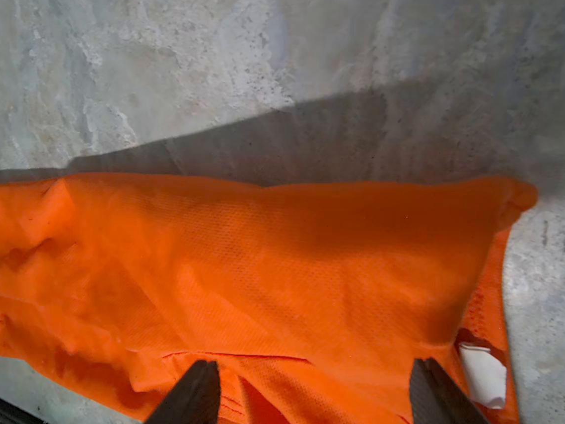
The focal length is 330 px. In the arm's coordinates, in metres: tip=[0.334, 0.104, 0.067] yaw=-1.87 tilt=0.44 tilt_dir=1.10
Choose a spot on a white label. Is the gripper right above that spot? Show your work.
White label: pixel (484, 376)
Going straight down, the gripper lands at: (340, 315)
Error right in the picture: about 0.052 m
Error up in the picture: about -0.036 m
Picture right, in the arm's axes = (cos(yaw), sin(yaw)) = (cos(-1.87), sin(-1.87)) = (-0.295, -0.956)
Picture up, in the arm's axes = (-sin(yaw), cos(yaw)) = (0.956, -0.295)
Move = error right * picture right + error up * picture up = 0.052 * (-0.295, -0.956) + (-0.036) * (0.956, -0.295) = (-0.050, -0.039) m
Goal = tip + move = (0.334, 0.104) + (-0.050, -0.039) = (0.284, 0.065) m
Length of the move = sqrt((-0.050)^2 + (-0.039)^2) = 0.063 m
Lined up (within 0.02 m)? 0.063 >= 0.02, so no
